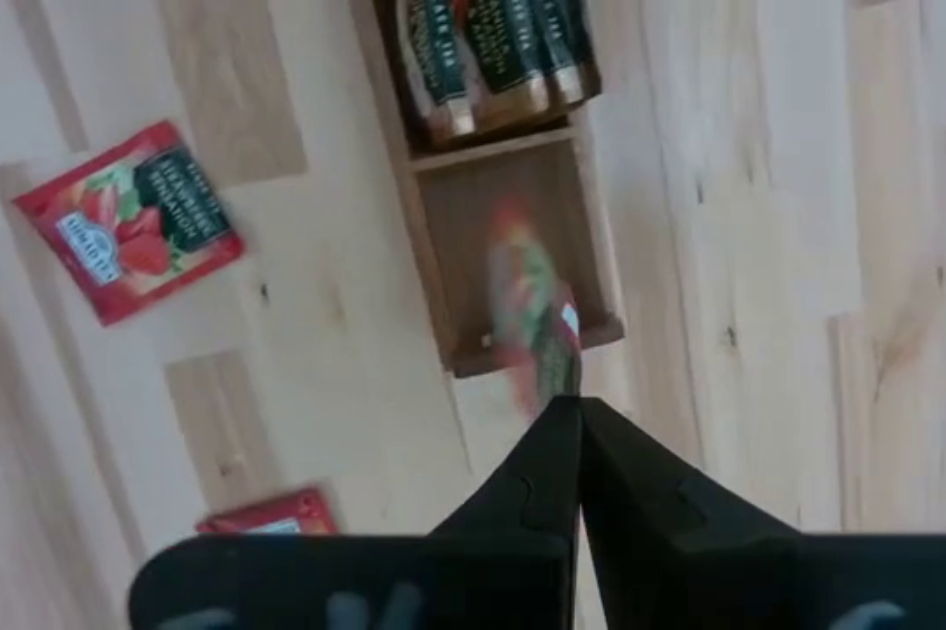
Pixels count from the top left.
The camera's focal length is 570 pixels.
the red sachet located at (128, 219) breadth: 7.2 centimetres.
